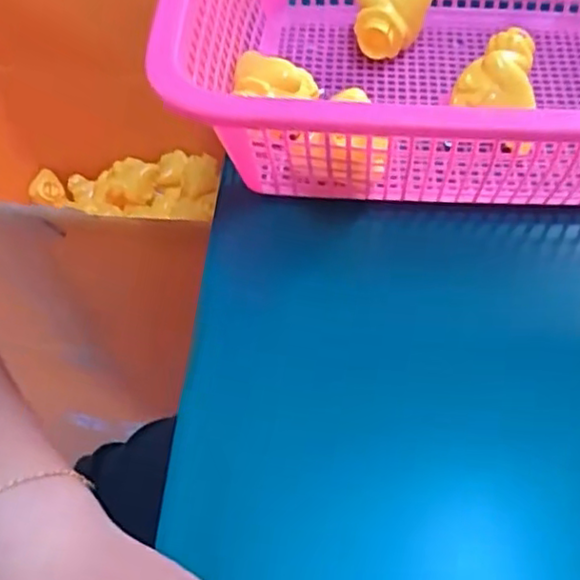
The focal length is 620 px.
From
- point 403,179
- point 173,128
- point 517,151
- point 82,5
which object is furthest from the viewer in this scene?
point 173,128

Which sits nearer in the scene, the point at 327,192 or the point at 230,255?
the point at 327,192

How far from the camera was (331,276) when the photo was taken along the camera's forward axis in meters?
0.419

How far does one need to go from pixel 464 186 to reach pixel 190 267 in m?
0.232

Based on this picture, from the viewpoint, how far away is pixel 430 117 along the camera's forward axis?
0.292 metres

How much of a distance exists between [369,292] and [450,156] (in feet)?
0.395

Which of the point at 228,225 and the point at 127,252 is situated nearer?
the point at 228,225

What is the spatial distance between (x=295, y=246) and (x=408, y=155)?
0.107 metres

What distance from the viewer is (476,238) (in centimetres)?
38.1

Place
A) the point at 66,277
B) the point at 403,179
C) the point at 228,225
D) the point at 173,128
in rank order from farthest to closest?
the point at 173,128, the point at 66,277, the point at 228,225, the point at 403,179

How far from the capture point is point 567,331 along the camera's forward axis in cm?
39.6

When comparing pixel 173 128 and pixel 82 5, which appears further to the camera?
pixel 173 128

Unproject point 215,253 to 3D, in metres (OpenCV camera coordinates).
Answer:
(-0.048, -0.022, 0.430)

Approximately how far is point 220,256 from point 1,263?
22.0 cm

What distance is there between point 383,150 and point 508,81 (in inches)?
4.98

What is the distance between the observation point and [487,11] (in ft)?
1.628

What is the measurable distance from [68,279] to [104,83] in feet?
1.435

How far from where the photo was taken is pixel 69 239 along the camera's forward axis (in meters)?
0.504

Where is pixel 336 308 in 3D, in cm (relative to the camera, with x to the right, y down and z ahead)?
(3.3, 1.3, 43.2)

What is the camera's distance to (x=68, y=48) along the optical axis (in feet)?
2.869

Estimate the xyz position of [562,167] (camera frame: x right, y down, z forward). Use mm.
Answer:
(148, -66, 333)

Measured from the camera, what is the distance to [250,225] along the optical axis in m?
0.409

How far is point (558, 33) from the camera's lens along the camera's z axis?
48.5cm
